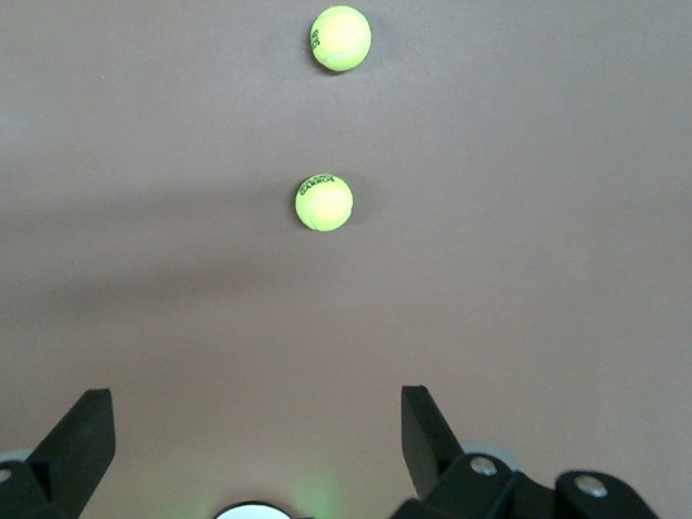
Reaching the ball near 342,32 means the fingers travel 70 millimetres right, 215 millimetres up and 388 millimetres forward.
